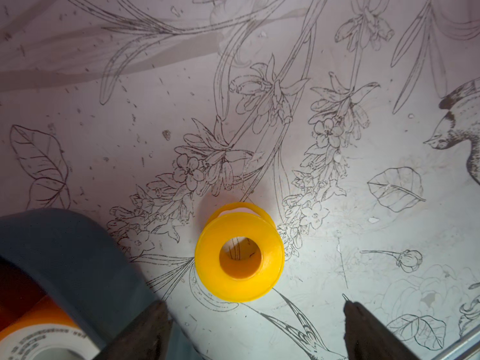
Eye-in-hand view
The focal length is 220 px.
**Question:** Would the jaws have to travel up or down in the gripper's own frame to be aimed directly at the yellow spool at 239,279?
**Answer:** down

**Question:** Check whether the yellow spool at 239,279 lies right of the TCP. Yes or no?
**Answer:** no

